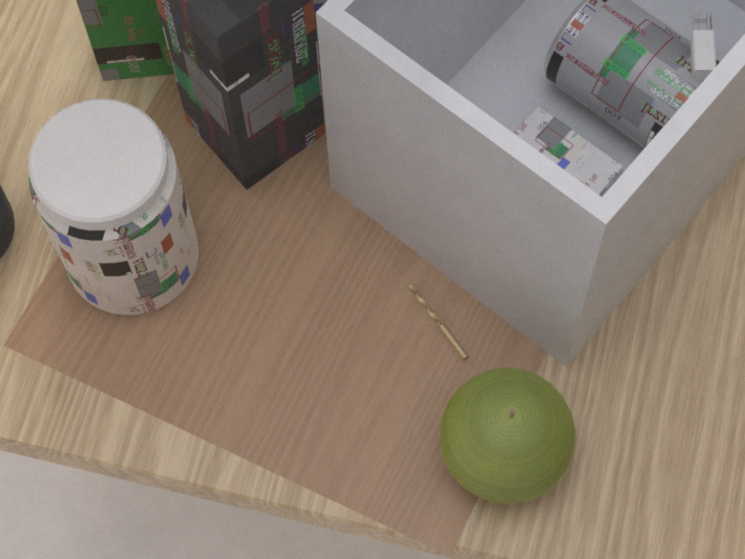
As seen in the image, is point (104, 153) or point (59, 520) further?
point (59, 520)

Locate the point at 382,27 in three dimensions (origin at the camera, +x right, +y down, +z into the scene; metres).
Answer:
(0.006, -0.148, 0.967)

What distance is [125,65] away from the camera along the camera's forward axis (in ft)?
3.687

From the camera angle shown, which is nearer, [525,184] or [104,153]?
[525,184]

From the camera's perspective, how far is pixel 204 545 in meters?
1.660

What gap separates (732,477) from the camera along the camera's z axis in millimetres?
1026

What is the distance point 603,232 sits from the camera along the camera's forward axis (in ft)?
2.827

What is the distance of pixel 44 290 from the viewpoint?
108.1 cm

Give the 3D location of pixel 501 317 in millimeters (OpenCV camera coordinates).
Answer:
(84, 25, 1069)

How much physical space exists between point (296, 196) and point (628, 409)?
0.861ft

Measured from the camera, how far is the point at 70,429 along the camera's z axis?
104.4 cm

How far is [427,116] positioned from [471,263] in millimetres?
152

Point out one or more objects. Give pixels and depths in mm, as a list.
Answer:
- can [622,66]: 1057 mm
- jar [114,206]: 944 mm

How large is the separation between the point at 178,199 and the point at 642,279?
1.022 ft

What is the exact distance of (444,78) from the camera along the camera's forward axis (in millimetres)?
1120

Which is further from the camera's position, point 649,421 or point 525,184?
point 649,421

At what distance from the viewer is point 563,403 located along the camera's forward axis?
98.6 centimetres

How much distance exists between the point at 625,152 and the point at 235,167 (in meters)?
0.263
